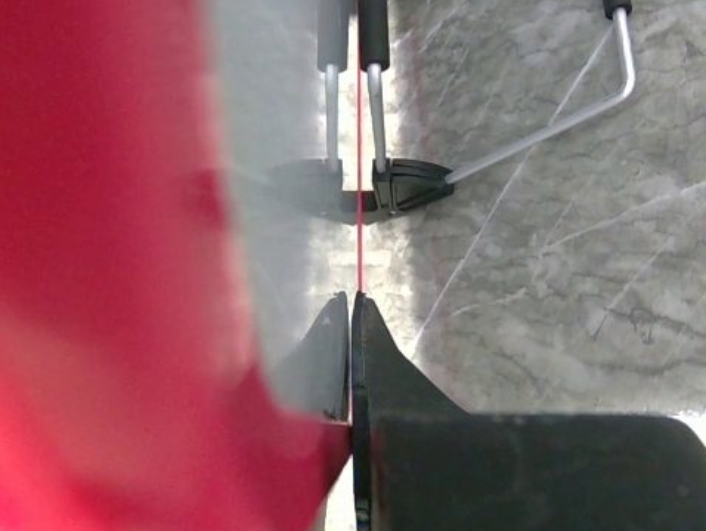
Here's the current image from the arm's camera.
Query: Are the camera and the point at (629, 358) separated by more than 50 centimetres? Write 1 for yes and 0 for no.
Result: 0
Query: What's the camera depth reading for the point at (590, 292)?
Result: 22.2 centimetres
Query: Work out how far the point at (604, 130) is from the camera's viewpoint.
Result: 22.3 centimetres
